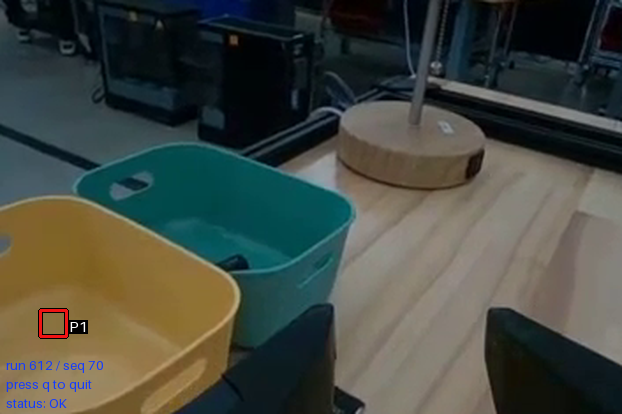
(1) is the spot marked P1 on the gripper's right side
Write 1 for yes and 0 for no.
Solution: 0
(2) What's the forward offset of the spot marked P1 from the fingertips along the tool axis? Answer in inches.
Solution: 7.0 in
